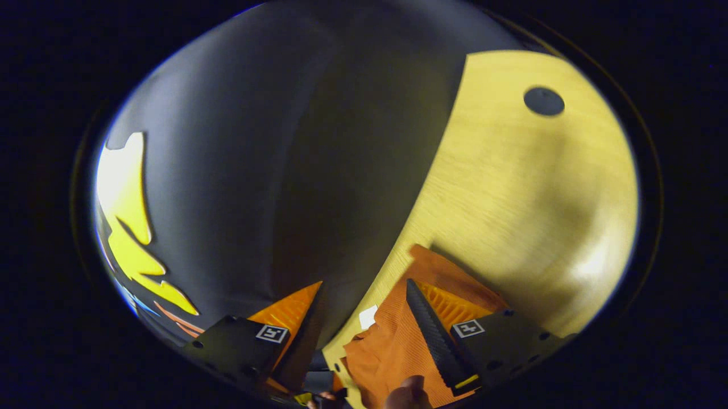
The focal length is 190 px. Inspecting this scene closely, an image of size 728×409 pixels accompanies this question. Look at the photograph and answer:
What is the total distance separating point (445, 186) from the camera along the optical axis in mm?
230

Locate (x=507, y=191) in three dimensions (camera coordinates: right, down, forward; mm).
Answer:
(147, -20, 146)

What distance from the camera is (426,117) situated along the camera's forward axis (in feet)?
0.718

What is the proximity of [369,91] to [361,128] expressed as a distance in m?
0.054

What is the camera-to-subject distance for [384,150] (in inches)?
8.44

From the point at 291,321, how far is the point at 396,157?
225mm

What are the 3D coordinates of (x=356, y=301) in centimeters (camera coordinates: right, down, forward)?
(-1.7, 22.3, 34.1)

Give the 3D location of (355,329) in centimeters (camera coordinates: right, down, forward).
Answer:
(-2.3, 31.8, 33.9)

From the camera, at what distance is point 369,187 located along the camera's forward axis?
0.229 m

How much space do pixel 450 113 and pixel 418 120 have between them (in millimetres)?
76

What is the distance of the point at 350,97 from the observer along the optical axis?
16.4 centimetres

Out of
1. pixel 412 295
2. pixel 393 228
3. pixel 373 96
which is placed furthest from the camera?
pixel 393 228

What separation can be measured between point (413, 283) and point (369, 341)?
24.7cm

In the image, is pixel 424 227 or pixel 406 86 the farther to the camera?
pixel 424 227

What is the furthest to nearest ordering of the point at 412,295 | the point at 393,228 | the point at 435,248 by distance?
the point at 393,228 > the point at 435,248 > the point at 412,295

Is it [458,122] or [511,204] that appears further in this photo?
[458,122]

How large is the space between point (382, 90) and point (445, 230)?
0.211 metres

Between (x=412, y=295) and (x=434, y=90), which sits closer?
(x=412, y=295)

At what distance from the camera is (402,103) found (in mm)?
193

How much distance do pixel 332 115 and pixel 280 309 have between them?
7.86 inches

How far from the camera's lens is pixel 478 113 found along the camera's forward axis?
0.601ft

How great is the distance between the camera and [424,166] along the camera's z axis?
0.842 ft

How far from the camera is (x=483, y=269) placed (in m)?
0.153
